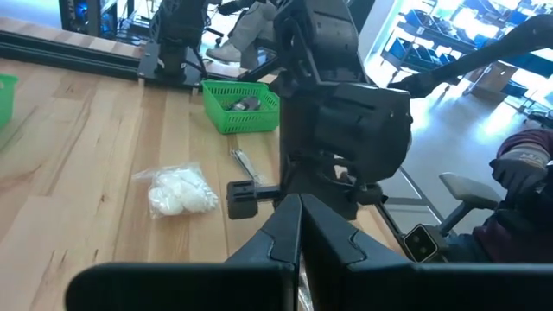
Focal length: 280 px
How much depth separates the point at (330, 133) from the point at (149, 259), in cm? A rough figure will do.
6
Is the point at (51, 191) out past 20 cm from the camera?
yes
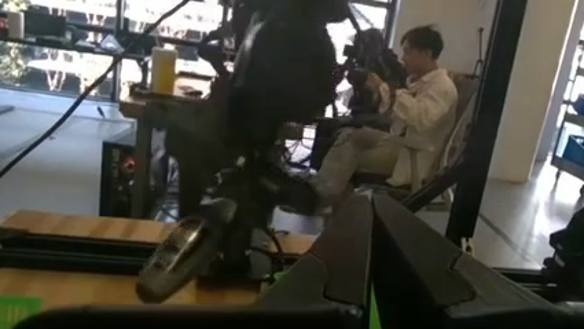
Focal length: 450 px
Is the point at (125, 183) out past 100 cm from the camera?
yes
